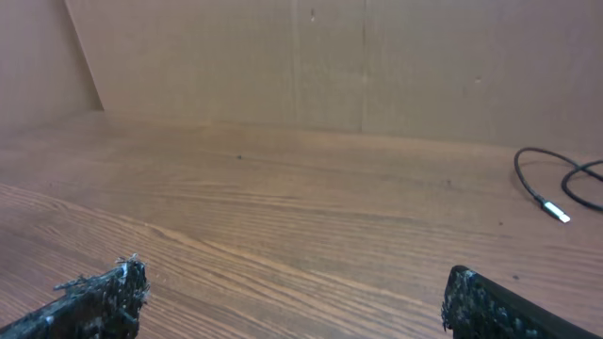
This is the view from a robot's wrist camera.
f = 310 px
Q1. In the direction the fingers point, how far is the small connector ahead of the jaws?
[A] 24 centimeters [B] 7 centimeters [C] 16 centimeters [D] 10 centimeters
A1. A

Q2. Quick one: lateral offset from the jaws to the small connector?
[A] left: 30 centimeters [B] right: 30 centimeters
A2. B

